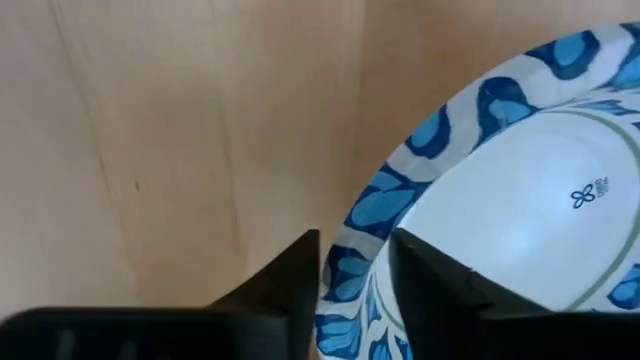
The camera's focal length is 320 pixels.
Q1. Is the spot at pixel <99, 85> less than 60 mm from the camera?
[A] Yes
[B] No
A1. B

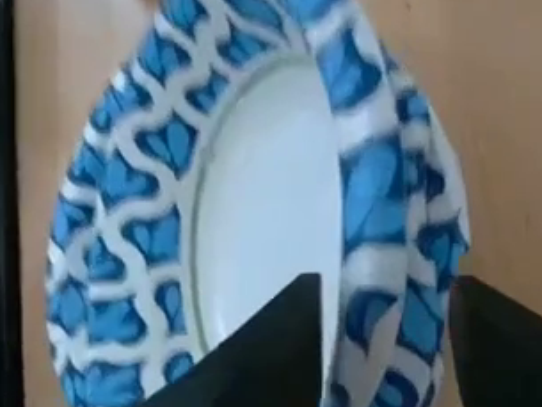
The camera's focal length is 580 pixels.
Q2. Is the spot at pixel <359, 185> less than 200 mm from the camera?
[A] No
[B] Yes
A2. B

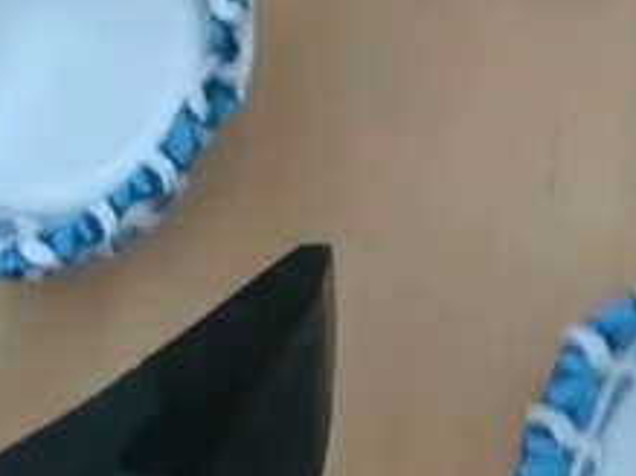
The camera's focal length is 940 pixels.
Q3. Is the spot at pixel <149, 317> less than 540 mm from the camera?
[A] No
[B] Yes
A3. B

